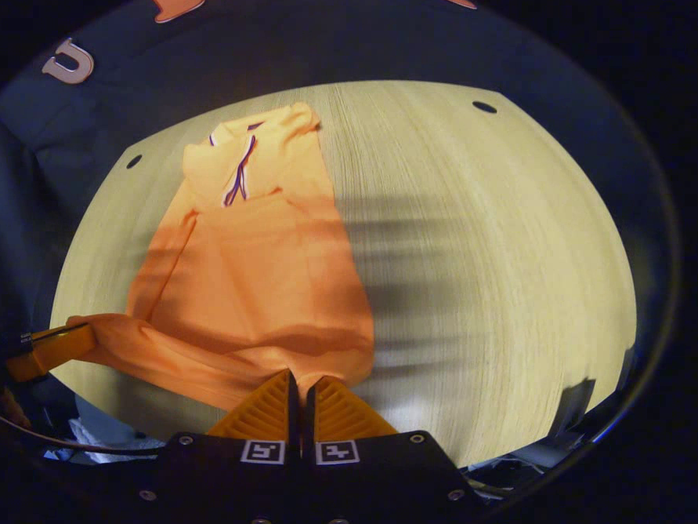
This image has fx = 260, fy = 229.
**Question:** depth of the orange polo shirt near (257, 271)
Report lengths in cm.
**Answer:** 22.7 cm

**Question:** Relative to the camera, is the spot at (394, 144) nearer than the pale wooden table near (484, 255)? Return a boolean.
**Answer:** false

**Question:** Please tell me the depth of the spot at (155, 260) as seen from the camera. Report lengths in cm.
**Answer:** 23.1 cm

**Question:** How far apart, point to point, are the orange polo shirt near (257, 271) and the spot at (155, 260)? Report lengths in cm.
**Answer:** 13.7 cm

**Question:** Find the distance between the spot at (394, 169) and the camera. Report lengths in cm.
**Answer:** 30.4 cm

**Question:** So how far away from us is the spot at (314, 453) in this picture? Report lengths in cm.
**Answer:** 6.0 cm

